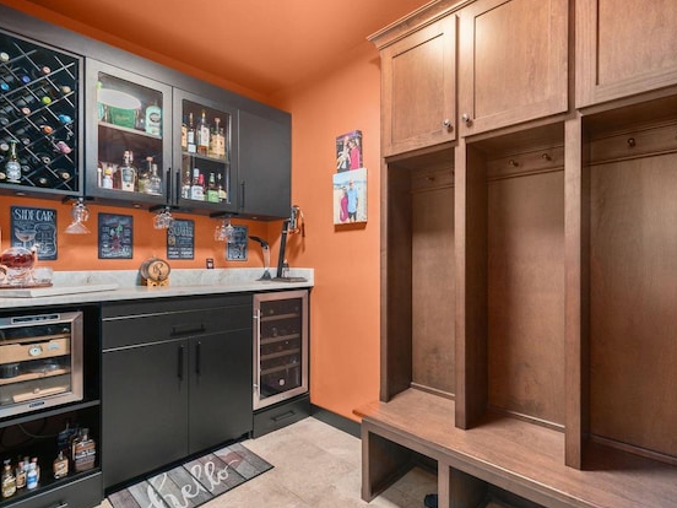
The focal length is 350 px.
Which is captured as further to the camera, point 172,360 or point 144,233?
point 144,233

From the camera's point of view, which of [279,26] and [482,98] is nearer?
[482,98]

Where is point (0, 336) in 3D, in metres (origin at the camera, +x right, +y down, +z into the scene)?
(-1.52, 0.37, 1.64)

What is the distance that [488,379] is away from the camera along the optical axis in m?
1.84

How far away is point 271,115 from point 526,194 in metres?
2.12

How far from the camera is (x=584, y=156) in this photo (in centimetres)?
138

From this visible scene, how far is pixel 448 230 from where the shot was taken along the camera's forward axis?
204 cm

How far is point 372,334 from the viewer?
2.46 metres

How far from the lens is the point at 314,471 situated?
82.7 inches

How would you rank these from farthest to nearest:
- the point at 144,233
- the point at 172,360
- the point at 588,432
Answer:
the point at 144,233 → the point at 172,360 → the point at 588,432

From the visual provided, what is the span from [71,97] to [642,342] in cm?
314

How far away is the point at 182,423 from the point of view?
2.14 meters

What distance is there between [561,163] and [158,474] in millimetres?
2715

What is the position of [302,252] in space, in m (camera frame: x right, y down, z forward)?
(-0.30, -0.02, 3.01)

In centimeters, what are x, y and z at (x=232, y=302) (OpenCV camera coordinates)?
(-71, 32, 239)

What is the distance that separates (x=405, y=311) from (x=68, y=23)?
281 centimetres

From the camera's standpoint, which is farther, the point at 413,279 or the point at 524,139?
the point at 413,279

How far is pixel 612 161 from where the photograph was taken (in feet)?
4.83

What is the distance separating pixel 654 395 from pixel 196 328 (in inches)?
90.9

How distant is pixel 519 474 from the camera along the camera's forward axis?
1.29 meters

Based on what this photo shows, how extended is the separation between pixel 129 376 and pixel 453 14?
2504 millimetres

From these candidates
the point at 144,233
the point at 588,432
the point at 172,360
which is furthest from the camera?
the point at 144,233

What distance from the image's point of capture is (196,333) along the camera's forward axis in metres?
2.22
